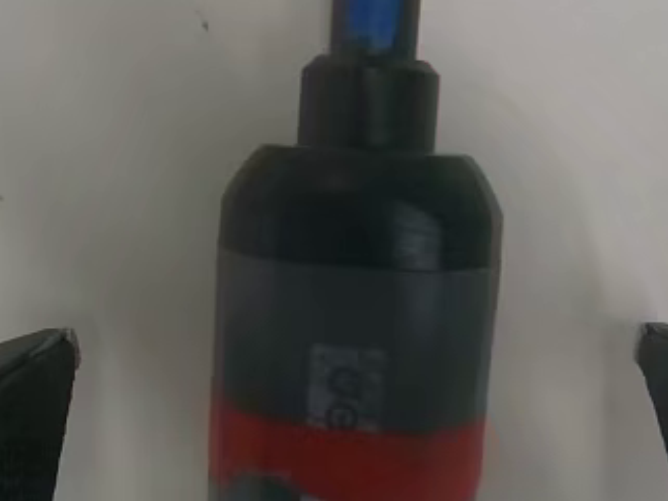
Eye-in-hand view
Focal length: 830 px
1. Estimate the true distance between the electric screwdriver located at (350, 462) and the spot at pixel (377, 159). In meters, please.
0.031m
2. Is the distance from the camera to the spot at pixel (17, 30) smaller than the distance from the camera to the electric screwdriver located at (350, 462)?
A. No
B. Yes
A. No
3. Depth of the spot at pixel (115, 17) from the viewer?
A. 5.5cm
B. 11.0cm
B. 11.0cm
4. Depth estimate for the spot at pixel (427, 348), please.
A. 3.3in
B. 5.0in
A. 3.3in
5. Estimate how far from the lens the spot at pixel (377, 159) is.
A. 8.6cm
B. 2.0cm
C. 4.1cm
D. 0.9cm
A. 8.6cm
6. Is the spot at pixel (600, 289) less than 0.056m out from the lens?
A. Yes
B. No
B. No
